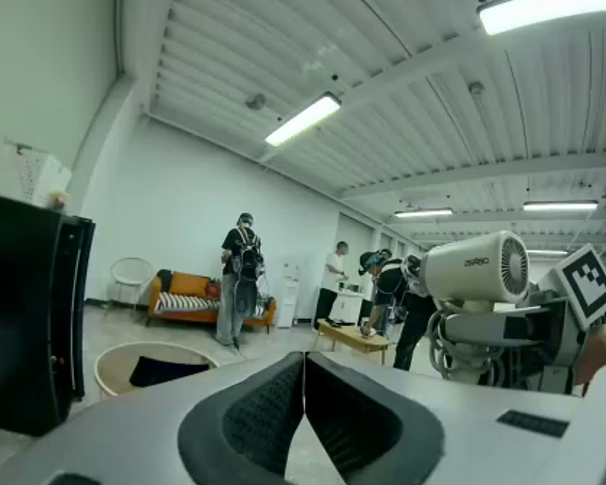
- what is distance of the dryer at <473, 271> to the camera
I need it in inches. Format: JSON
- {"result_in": 6.4}
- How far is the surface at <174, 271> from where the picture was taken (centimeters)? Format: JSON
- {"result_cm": 292.9}
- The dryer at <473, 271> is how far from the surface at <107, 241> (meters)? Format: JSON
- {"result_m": 3.567}
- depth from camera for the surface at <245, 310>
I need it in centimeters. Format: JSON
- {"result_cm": 242.6}
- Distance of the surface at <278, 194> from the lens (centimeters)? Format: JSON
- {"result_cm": 398.5}
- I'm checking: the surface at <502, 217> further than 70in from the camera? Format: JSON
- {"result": true}
